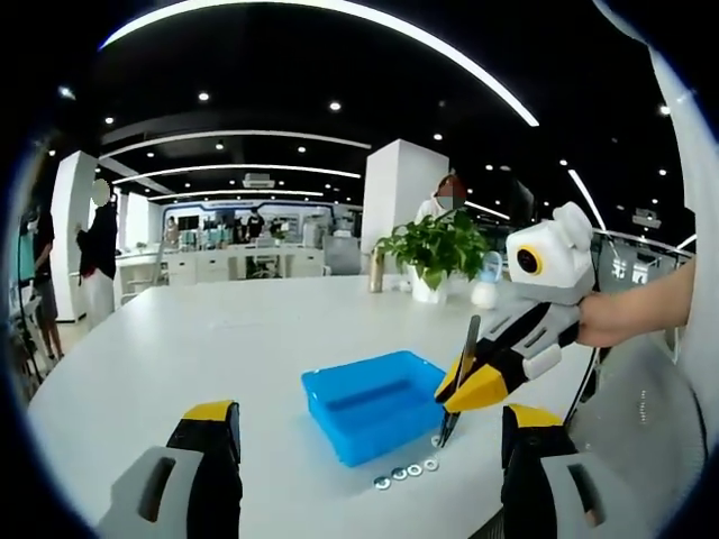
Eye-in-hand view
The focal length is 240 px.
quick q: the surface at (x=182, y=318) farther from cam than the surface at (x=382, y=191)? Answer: No
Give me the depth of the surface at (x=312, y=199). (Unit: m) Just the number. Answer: 4.846
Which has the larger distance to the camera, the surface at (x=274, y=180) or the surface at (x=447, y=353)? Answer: surface at (x=274, y=180)
